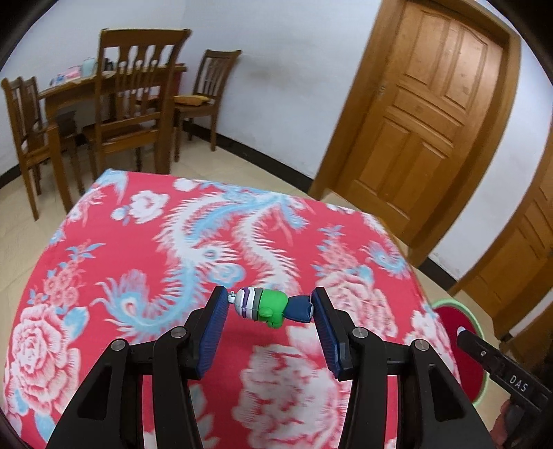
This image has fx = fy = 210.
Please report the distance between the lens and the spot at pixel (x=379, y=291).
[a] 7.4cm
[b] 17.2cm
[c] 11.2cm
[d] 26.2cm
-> [d] 26.2cm
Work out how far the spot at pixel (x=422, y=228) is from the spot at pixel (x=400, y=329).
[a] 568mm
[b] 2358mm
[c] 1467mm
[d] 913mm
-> [c] 1467mm
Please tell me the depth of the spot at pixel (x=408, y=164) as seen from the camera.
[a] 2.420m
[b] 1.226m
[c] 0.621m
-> [b] 1.226m
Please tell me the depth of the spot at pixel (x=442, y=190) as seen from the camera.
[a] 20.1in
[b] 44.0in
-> [b] 44.0in
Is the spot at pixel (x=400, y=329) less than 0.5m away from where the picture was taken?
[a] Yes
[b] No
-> [a] Yes
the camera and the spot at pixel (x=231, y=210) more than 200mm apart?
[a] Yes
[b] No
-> [a] Yes
